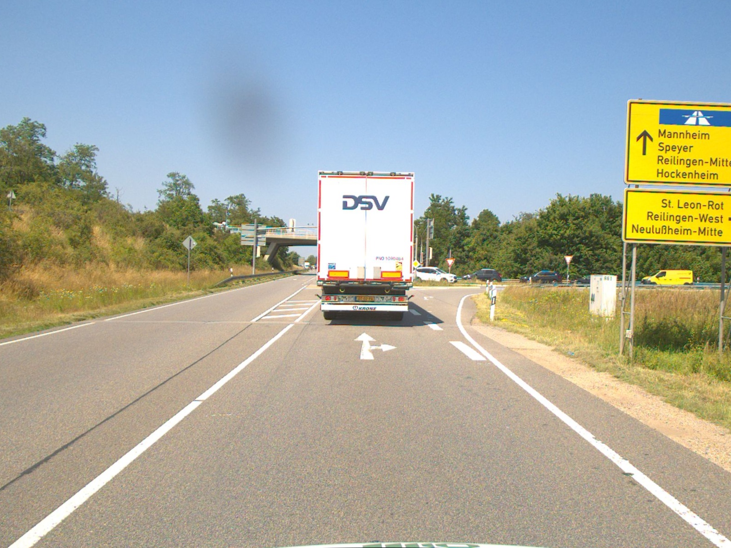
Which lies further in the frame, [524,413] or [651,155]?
[651,155]

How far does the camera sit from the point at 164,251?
60.6m

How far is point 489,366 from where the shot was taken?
11.8m

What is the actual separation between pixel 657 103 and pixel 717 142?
123 centimetres

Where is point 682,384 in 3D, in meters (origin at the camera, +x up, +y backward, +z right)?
(-1.47, -10.19, 4.42)

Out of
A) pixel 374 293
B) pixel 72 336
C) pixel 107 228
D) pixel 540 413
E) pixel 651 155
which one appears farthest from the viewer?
pixel 107 228

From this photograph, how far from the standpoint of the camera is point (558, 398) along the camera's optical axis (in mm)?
8810

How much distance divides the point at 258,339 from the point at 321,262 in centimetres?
424

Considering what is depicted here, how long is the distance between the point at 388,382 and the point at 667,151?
664 cm

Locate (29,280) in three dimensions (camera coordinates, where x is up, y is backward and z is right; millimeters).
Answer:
(-243, -30747, -13867)

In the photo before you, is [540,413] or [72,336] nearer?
[540,413]

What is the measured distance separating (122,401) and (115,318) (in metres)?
14.0

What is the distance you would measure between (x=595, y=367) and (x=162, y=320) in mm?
13184

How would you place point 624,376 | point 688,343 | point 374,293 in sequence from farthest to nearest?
point 374,293 → point 688,343 → point 624,376

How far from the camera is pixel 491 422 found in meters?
7.48

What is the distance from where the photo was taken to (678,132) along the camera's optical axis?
1275cm

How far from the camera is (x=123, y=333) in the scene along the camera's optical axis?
17095 mm

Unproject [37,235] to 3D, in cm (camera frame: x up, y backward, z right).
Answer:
(172, -3469, -1527)

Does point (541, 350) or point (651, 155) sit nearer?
point (651, 155)

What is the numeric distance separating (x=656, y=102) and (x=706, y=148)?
1211mm

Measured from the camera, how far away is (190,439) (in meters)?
6.62

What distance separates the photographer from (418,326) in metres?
19.9

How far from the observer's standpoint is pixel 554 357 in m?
13.6
